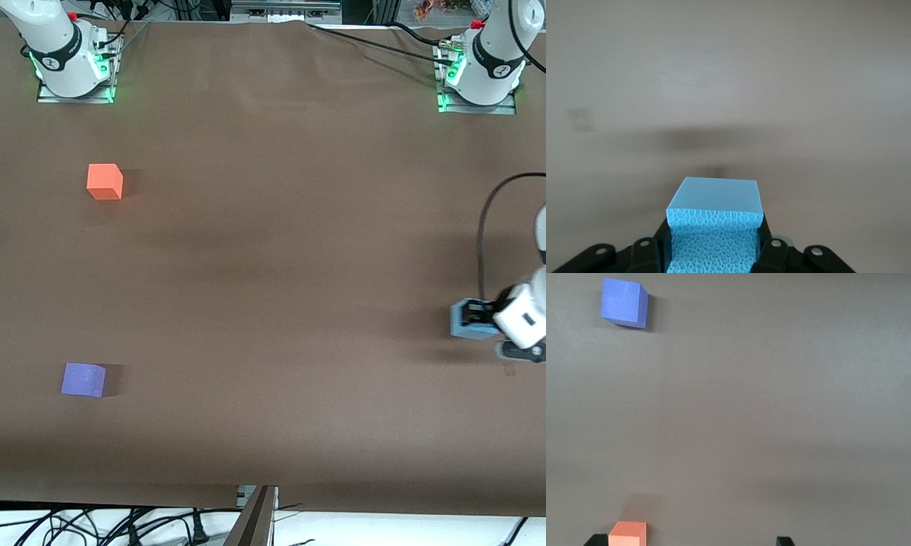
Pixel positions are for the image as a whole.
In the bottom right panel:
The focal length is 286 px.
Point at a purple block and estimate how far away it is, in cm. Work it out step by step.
Pixel: (624, 302)
Edges: (601, 299), (648, 306)
Apparent span = sqrt((648 - 601)^2 + (306 - 299)^2) = 48 px
Real span: about 7.7 cm
Distance from the camera = focal length * real span / apparent span = 286 * 7.7 / 48 = 45.9 cm
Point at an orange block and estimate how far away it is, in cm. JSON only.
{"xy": [628, 543], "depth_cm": 54.5}
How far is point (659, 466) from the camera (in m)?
0.574
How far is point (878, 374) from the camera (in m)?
0.543
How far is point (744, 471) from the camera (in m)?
0.579
